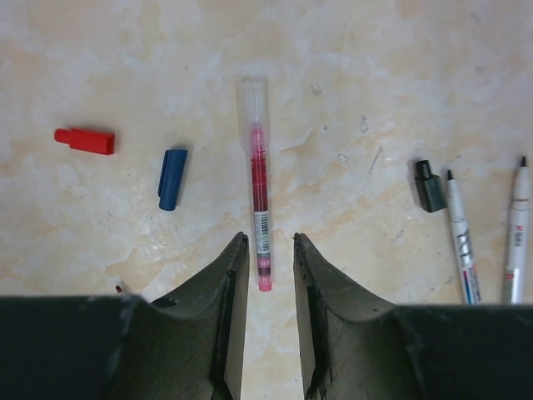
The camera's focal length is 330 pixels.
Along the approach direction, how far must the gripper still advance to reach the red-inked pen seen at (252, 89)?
Close to 4.1 in.
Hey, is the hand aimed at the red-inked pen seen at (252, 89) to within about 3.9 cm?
Yes
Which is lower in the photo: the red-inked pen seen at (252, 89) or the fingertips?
In the photo, the fingertips appear lower than the red-inked pen seen at (252, 89).
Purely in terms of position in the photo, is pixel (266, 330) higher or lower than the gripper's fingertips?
Pixel (266, 330) is lower in the photo.
